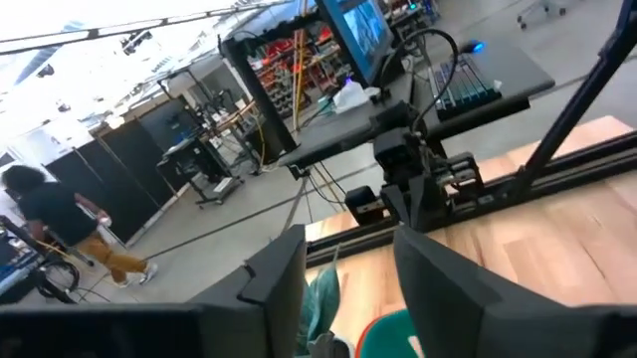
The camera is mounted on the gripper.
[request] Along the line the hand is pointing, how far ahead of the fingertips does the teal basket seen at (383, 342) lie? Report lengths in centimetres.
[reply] 22.3 centimetres
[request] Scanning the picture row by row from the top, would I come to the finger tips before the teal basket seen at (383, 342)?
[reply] yes
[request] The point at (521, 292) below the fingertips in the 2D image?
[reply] yes
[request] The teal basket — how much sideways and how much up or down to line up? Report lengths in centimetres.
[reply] right: 7.0 centimetres, then down: 28.2 centimetres
